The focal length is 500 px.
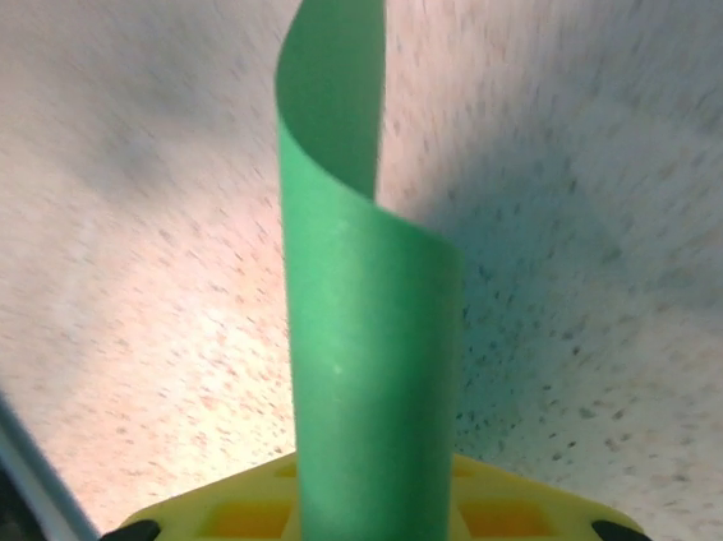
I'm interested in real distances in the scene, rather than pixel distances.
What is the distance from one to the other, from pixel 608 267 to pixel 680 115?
0.052 metres

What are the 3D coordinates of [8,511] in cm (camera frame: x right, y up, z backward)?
(-26.1, -17.8, -36.3)

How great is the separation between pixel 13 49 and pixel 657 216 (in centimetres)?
49.3

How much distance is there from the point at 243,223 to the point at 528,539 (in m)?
0.225

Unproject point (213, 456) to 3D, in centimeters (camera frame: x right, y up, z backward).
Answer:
(-7.8, -9.8, -26.1)

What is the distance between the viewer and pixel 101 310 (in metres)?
0.326

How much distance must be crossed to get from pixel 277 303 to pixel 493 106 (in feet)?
0.430

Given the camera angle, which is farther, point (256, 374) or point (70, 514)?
point (70, 514)

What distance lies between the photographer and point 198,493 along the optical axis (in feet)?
0.228

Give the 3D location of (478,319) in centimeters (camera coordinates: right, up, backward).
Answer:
(4.4, -1.9, -18.9)

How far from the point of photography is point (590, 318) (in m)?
0.168

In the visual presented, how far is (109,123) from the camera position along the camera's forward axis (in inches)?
13.15

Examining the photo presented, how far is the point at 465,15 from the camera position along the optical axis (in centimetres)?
20.1

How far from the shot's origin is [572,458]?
16.8 cm

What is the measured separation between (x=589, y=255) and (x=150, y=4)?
1.001 ft

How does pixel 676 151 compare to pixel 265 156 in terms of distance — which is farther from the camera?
pixel 265 156

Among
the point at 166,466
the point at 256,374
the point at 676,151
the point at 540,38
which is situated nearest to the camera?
the point at 676,151

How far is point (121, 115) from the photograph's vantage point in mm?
327

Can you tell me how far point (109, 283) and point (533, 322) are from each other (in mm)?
267

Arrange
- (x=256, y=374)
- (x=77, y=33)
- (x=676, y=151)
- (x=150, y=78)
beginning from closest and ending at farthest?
1. (x=676, y=151)
2. (x=256, y=374)
3. (x=150, y=78)
4. (x=77, y=33)

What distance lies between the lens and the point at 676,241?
15.6 centimetres

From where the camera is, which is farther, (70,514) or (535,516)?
(70,514)

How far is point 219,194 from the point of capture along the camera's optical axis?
27.2 centimetres
